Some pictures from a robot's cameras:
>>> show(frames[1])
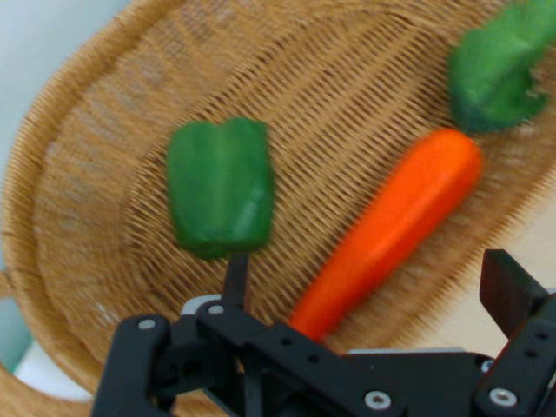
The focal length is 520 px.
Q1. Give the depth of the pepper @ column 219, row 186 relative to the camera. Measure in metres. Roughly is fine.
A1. 0.29 metres, roughly.

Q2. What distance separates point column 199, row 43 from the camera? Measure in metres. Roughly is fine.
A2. I'd say 0.37 metres.

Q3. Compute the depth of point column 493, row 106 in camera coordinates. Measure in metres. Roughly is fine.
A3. It's roughly 0.32 metres from the lens.

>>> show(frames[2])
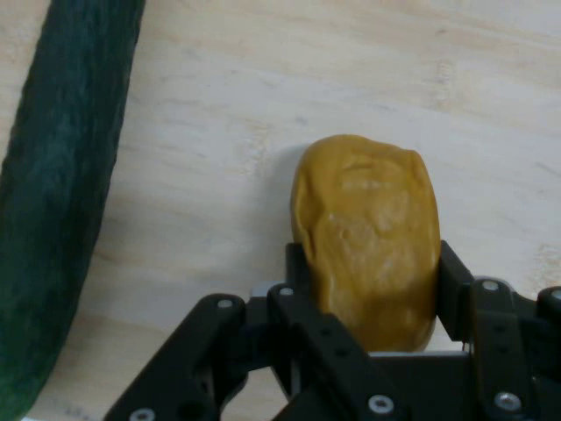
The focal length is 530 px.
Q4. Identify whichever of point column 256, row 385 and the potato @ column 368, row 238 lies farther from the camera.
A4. Point column 256, row 385.

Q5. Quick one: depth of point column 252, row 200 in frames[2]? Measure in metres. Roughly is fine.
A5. 0.21 metres.

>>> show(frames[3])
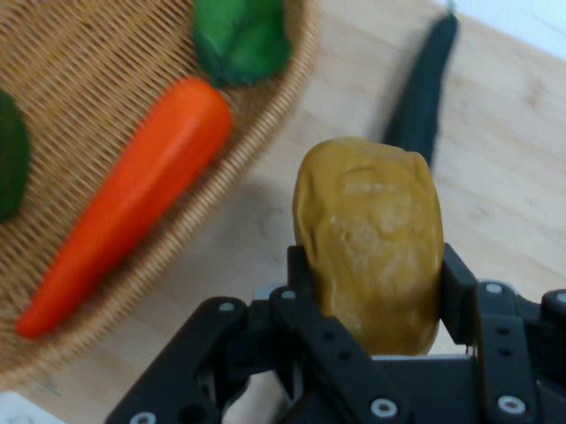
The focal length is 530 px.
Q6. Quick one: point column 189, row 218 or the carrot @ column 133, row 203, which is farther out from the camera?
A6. Farther: the carrot @ column 133, row 203

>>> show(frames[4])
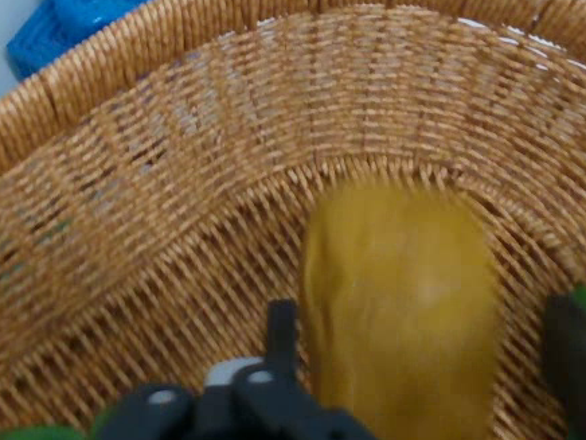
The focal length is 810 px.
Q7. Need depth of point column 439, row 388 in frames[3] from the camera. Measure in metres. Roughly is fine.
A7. About 0.11 metres from the camera.

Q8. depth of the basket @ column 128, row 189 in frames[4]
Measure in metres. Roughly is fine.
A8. That's 0.30 metres.

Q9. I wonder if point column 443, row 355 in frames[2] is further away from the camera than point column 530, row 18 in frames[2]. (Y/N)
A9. N.

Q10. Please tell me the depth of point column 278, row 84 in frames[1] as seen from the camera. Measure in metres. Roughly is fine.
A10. Roughly 0.38 metres from the viewpoint.

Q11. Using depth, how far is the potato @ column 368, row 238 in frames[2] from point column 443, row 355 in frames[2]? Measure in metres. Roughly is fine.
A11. Somewhere around 0.06 metres.

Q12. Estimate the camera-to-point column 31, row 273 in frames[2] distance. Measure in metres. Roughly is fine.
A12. Somewhere near 0.18 metres.

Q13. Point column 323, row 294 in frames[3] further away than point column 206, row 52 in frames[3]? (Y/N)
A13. N.

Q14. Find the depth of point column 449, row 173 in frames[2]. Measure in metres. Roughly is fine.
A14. 0.22 metres, roughly.

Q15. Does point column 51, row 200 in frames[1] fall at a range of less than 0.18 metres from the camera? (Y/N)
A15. N.

